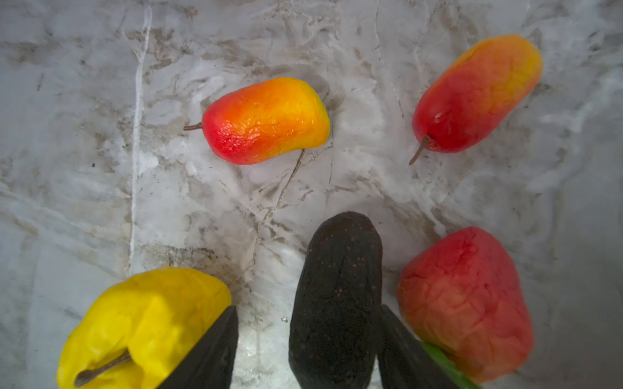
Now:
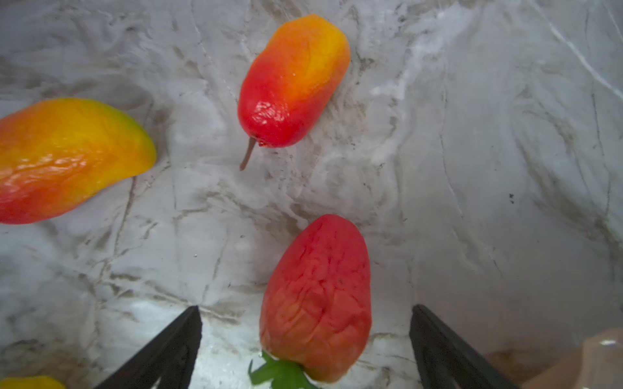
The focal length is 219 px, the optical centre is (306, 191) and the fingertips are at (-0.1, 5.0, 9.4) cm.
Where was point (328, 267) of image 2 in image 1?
[491, 275]
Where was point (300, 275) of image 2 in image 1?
[464, 272]
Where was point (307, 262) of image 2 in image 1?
[470, 262]
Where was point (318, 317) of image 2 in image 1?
[482, 315]
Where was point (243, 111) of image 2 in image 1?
[424, 114]
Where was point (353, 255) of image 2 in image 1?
[509, 274]
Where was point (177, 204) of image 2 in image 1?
[331, 179]
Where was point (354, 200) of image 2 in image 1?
[499, 222]
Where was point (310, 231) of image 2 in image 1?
[463, 237]
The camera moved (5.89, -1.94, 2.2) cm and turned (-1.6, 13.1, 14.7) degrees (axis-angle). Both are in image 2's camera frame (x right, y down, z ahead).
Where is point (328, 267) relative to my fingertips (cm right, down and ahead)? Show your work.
Same point in image 1: (491, 275)
Lens distortion: small
Corrected for the turn = (491, 275) rotated by (1.6, -13.1, -14.7) degrees = (429, 220)
Parallax in x = 429 - 328 = 101 px
Pixels from centre = 429 - 306 = 123 px
Depth = (focal length * move right - pixels from centre * move ahead) / parallax = (219 * 5.89 - 123 * 2.2) / 101 = (1289.91 - 270.6) / 101 = 1019.31 / 101 = 10.1 cm
Right of the camera: about 1.0 cm
Down from the camera: about 3.3 cm
Offset = (right, down, depth) - fingertips = (1.0, 3.3, 10.1) - (-0.1, 5.0, 9.4) = (1.1, -1.7, 0.7) cm
Between the fingers? maybe
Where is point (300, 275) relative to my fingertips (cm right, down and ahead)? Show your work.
Same point in image 1: (464, 272)
Lens distortion: small
Corrected for the turn = (464, 272) rotated by (1.6, -13.1, -14.7) degrees = (409, 224)
Parallax in x = 409 - 300 = 109 px
Pixels from centre = 409 - 306 = 103 px
Depth = (focal length * move right - pixels from centre * move ahead) / parallax = (219 * 5.89 - 103 * 2.2) / 109 = (1289.91 - 226.6) / 109 = 1063.31 / 109 = 9.8 cm
Right of the camera: about -0.3 cm
Down from the camera: about 3.5 cm
Offset = (right, down, depth) - fingertips = (-0.3, 3.5, 9.8) - (-0.1, 5.0, 9.4) = (-0.2, -1.5, 0.4) cm
Between the fingers? maybe
